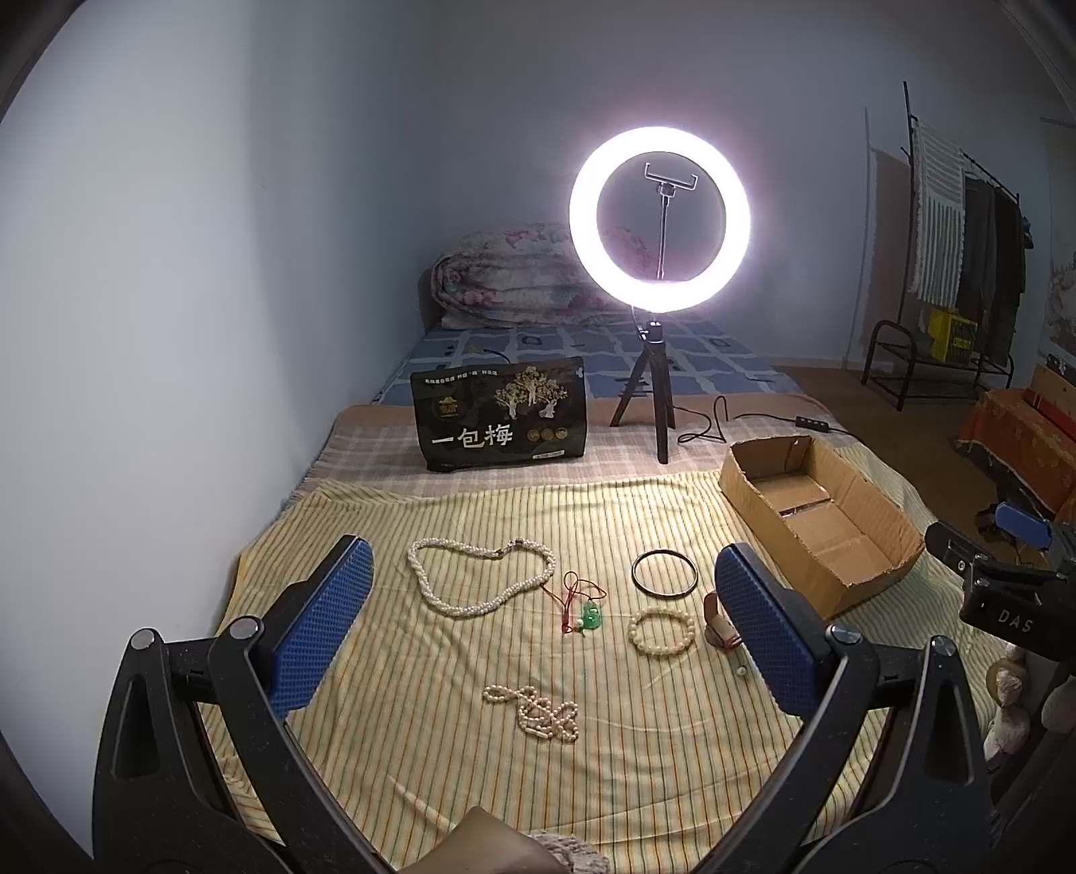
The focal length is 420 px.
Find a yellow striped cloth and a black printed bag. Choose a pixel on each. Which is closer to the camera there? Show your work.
Yellow striped cloth: at (417, 752), depth ≈ 23.5 cm
Black printed bag: at (501, 414), depth ≈ 56.9 cm
Comparison: 23.5 < 56.9
Closer: yellow striped cloth
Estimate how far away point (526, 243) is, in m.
1.218
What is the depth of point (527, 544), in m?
0.446
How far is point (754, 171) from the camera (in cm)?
149.8
